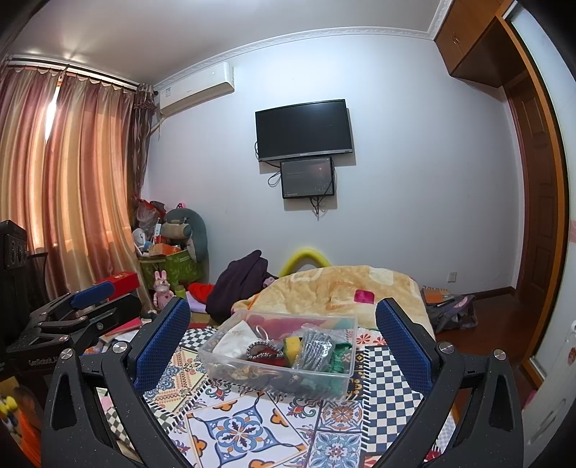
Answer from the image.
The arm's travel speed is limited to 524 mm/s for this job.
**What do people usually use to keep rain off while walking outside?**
An umbrella

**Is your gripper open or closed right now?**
Wide open

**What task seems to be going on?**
Possibly sorting items in a bin

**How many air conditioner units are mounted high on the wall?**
One

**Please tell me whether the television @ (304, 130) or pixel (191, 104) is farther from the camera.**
pixel (191, 104)

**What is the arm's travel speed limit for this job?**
The arm's travel speed limit is 524 mm/s.

